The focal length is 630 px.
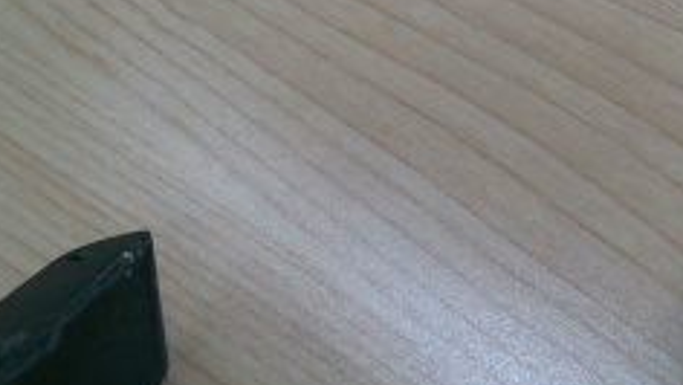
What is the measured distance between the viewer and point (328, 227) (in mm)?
109

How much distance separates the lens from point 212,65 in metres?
0.129

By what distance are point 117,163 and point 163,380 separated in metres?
0.042

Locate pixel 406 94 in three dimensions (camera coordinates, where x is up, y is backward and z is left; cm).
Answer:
(1.9, -12.2, -1.3)

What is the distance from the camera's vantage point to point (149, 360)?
8.4cm

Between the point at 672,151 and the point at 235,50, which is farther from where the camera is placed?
the point at 235,50

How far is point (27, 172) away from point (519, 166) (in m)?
0.089

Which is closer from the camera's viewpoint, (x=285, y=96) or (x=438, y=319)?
(x=438, y=319)

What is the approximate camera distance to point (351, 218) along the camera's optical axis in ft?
0.360

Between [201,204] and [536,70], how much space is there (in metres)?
0.069

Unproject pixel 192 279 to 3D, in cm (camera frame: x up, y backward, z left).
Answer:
(-1.5, -10.7, 2.4)

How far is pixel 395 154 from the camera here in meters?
0.115

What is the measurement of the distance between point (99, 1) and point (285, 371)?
9.1 cm

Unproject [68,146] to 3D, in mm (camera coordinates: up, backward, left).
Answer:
(8, -123, 50)

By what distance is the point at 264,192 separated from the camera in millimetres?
114

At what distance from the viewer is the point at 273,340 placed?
101 millimetres

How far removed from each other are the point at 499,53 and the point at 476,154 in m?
0.025

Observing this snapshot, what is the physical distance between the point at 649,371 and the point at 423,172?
0.050 m

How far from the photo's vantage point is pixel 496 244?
10.5 centimetres

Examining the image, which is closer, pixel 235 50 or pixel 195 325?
pixel 195 325

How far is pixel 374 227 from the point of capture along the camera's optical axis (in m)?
0.109
